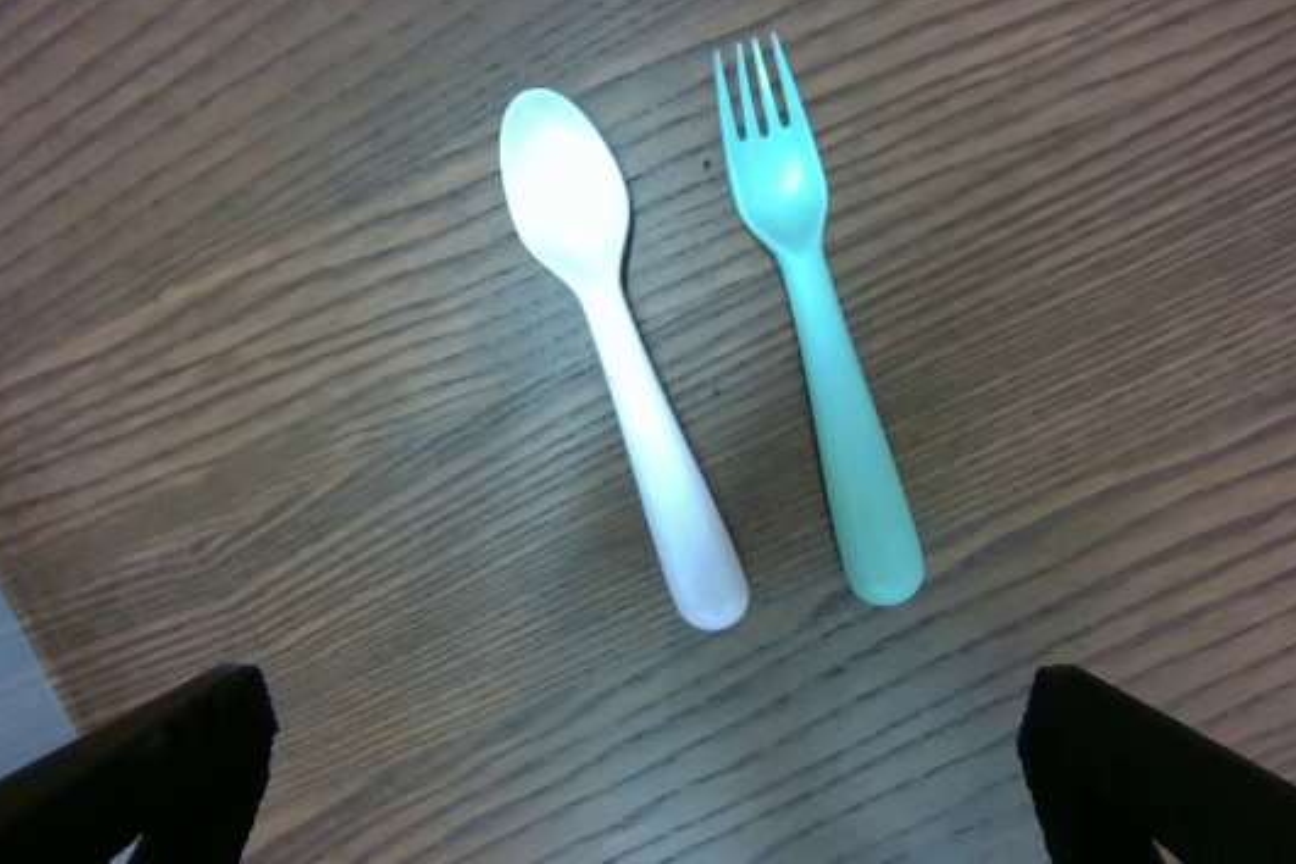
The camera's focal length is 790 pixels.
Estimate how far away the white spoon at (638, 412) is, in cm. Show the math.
Real span ≈ 15.9 cm
Edge pixels: (532, 92), (711, 629)
Span in the image = √((711 - 532)² + (629 - 92)²) = 566 px
Distance from the camera = focal length × real span / span in the image = 790 × 15.9 / 566 = 22.2 cm
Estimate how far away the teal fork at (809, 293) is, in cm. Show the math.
Real span ≈ 16.2 cm
Edge pixels: (738, 44), (897, 600)
Span in the image = √((897 - 738)² + (600 - 44)²) = 578 px
Distance from the camera = focal length × real span / span in the image = 790 × 16.2 / 578 = 22.1 cm
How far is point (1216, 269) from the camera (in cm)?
21.6
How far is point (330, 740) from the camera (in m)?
0.250
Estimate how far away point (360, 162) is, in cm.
23.1
